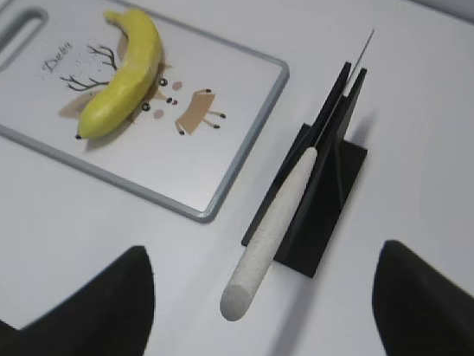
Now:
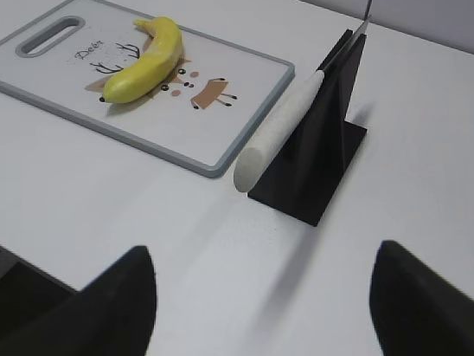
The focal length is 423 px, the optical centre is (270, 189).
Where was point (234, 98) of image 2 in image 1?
[223, 117]
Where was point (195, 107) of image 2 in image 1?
[181, 133]
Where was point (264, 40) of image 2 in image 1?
[253, 28]
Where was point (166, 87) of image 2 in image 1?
[147, 107]
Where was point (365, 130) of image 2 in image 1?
[365, 151]
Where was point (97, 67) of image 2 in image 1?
[69, 82]
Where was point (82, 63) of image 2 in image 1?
[52, 78]
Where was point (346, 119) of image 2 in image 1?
[345, 138]
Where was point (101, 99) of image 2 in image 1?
[77, 136]
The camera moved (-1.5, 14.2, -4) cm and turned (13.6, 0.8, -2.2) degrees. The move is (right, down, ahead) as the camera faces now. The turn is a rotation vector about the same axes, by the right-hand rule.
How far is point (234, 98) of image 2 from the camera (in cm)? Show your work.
Match in image 1: (223, 117)
Lens distortion: small
Without the rotation = (223, 117) rotated by (-13.6, -0.8, 2.2) degrees = (218, 216)
Parallax in y = 216 - 98 = 118 px
Pixels from centre = 216 - 189 = 27 px
Depth = (focal length * move down - pixels from centre * move ahead) / parallax = (423 * 14.2 - 27 * (-4)) / 118 = (6006.6 - (-108)) / 118 = 6114.6 / 118 = 51.8 cm
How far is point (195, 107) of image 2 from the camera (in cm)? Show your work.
Match in image 1: (181, 133)
Lens distortion: small
Without the rotation = (181, 133) rotated by (-13.6, -0.8, 2.2) degrees = (175, 230)
Parallax in y = 230 - 107 = 123 px
Pixels from centre = 230 - 189 = 41 px
Depth = (focal length * move down - pixels from centre * move ahead) / parallax = (423 * 14.2 - 41 * (-4)) / 123 = (6006.6 - (-164)) / 123 = 6170.6 / 123 = 50.2 cm
